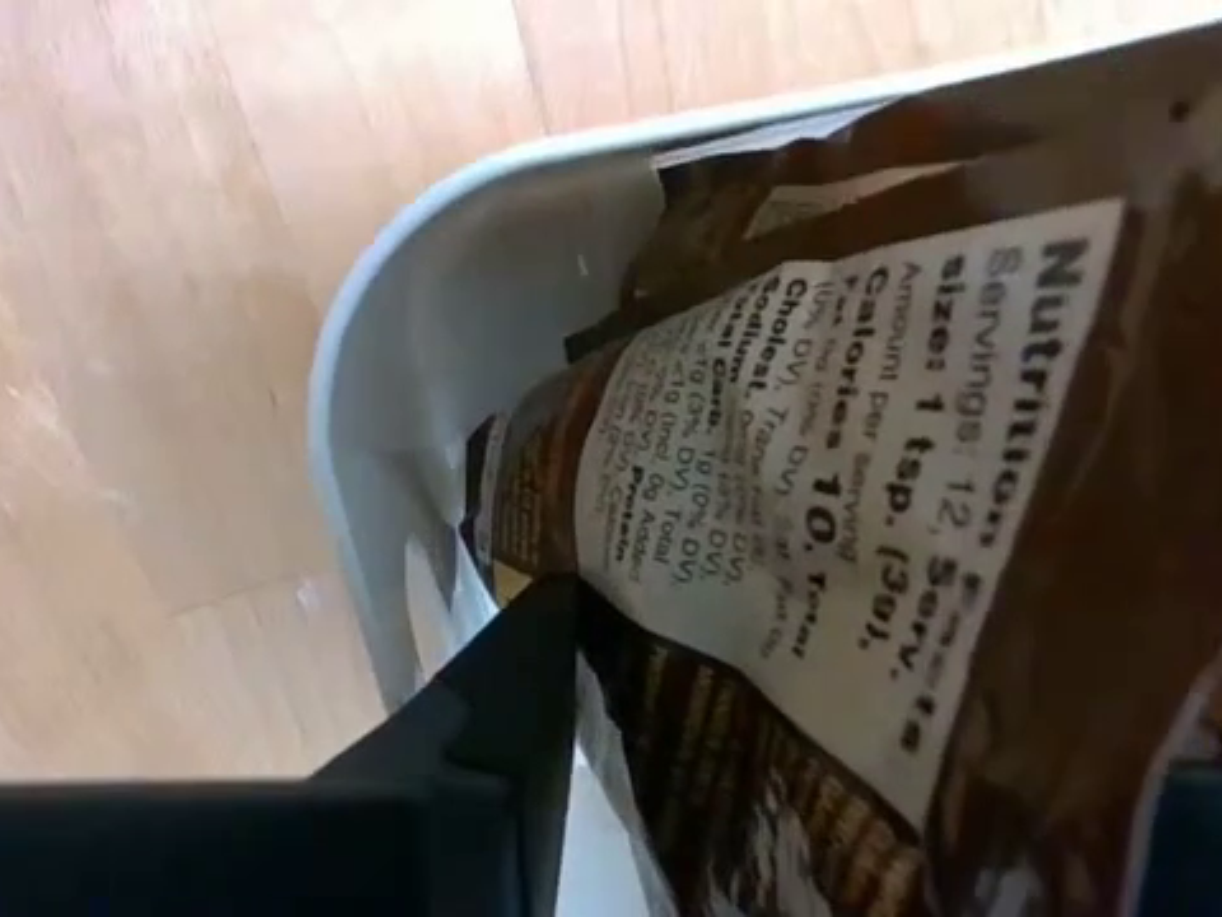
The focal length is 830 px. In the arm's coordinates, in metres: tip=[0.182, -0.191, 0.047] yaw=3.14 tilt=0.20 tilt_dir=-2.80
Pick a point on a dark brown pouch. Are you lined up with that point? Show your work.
Dark brown pouch: pixel (940, 459)
Where the gripper would land: (562, 478)
Error right in the image ≈ 0.005 m
Error up in the image ≈ 0.033 m
Image right, in the arm's axes = (cos(yaw), sin(yaw)) = (cos(3.14), sin(3.14)) = (-1.000, 0.002)
Image up, in the arm's axes = (-sin(yaw), cos(yaw)) = (-0.002, -1.000)
Move = error right × image right + error up × image up = 0.005 × (-1.000, 0.002) + 0.033 × (-0.002, -1.000) = (-0.005, -0.033) m
Target = tip + move = (0.182, -0.191) + (-0.005, -0.033) = (0.177, -0.224) m
Distance to move = √((-0.005)² + (-0.033)²) = 0.033 m
Lined up (within 0.02 m)? 0.033 ≥ 0.02, so no
